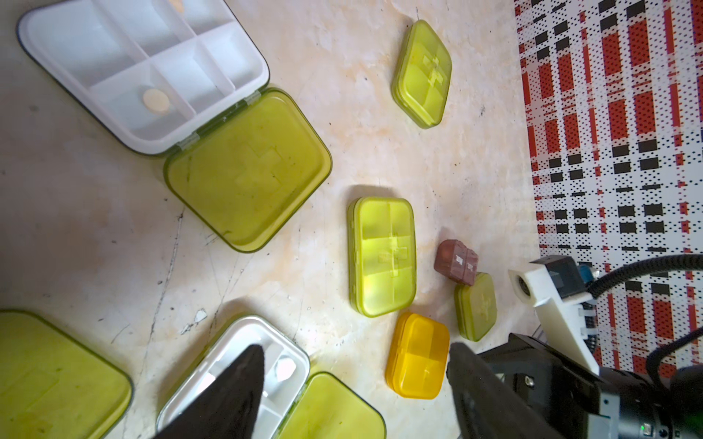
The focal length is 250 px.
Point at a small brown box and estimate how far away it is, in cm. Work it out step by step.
Position in the image: (457, 259)
Edge pixels: (452, 279), (461, 242)
Size in the image = √((461 - 452)² + (279 - 242)²) = 38 px
Actual size ≈ 4.2 cm
Depth = focal length × actual size / size in the image = 250 × 4.2 / 38 = 27.6 cm
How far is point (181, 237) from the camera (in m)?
0.14
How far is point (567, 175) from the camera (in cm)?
53.9
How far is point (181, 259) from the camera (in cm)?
14.4
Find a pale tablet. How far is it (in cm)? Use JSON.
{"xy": [157, 102], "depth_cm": 12.9}
